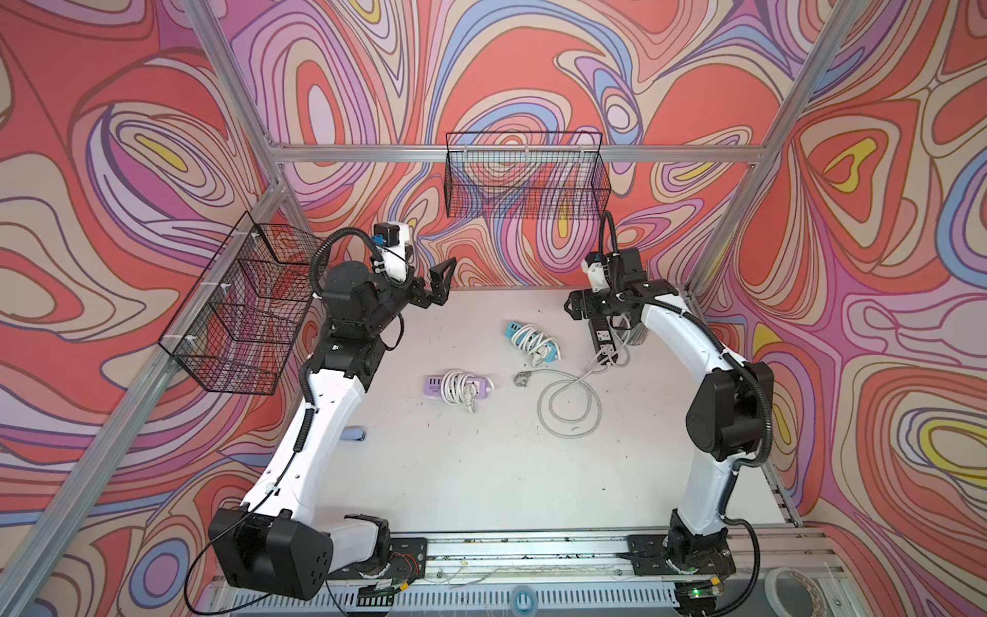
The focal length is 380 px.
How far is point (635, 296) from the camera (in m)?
0.66
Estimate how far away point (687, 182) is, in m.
1.00
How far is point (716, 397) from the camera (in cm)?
50.2
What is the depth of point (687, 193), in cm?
102.0
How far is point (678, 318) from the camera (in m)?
0.61
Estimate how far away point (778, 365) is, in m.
0.88
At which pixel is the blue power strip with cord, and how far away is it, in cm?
(542, 349), 99.6 cm
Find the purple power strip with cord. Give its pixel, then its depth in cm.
(455, 386), 92.5 cm
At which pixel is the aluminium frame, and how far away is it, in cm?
(758, 153), 91.0 cm
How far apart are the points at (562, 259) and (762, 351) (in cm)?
58.8
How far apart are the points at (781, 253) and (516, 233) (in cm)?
65.9
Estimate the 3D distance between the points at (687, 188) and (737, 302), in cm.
34.1
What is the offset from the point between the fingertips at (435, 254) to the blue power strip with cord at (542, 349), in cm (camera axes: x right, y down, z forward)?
23.2, 19.2, 31.0
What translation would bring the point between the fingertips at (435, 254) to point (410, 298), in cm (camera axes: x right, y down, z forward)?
-3.0, 8.5, -6.2
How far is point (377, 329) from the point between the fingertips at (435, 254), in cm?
18.9
